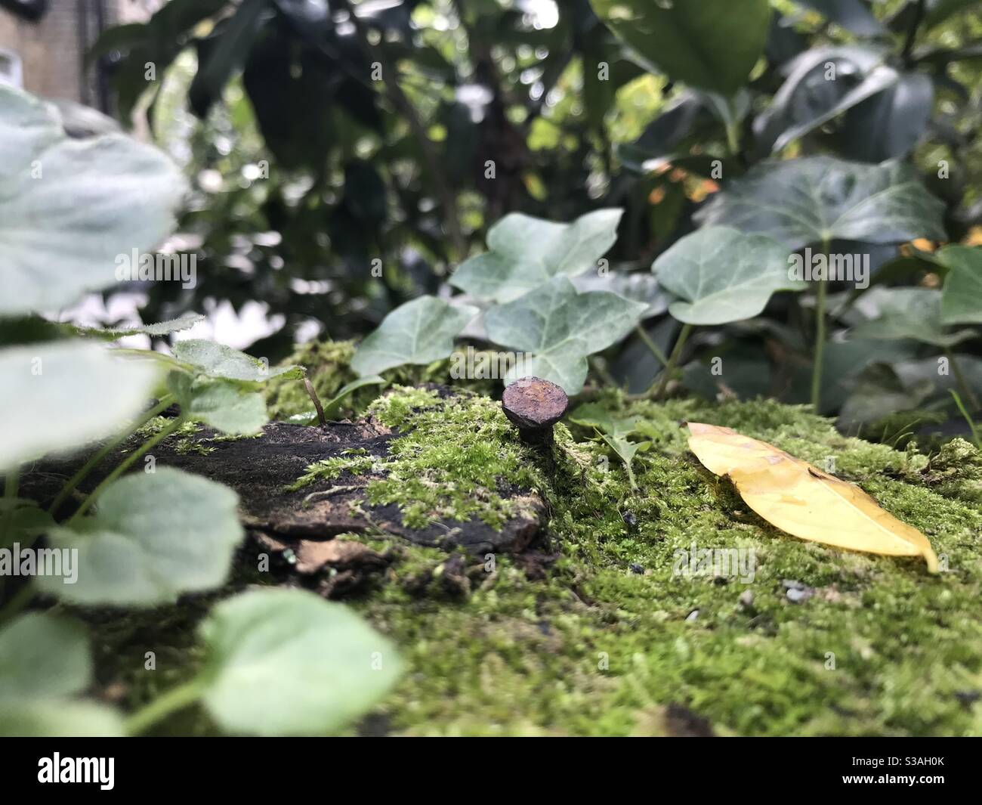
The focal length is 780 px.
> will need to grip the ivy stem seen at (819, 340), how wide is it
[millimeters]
2 millimeters
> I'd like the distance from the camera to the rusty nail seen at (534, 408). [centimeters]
14 centimeters
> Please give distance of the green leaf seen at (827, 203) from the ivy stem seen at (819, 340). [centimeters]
4 centimeters
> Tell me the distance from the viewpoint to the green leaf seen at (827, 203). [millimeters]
201 millimeters
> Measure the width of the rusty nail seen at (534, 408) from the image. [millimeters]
11 millimeters
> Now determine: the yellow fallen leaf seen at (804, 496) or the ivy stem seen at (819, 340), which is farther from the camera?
the ivy stem
